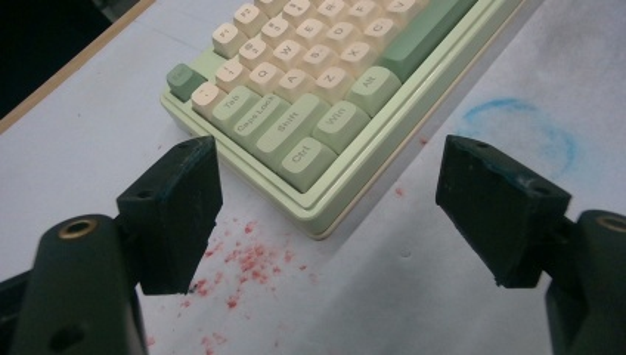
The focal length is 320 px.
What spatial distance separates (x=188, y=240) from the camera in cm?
8.4

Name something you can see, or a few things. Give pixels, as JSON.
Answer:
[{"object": "Ctrl key", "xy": [307, 159]}]

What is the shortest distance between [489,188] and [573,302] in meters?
0.031

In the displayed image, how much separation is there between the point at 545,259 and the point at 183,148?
101mm

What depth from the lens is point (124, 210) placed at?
0.073 m

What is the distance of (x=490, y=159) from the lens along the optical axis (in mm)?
89

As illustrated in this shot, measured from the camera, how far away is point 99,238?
6.7 centimetres

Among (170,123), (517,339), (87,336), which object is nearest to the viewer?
(87,336)

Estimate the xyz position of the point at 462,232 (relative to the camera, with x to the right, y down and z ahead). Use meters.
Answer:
(0.047, 0.017, 0.100)

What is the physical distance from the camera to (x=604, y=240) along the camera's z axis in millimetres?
66

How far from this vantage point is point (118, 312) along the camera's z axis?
0.168 feet

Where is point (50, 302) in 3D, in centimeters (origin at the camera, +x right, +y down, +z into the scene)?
(-4.4, 2.1, 5.3)

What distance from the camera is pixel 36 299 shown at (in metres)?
0.053

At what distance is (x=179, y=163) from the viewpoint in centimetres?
8.8

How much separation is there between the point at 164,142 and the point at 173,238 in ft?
0.746

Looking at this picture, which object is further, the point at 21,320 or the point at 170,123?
the point at 170,123

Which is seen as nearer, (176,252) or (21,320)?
(21,320)
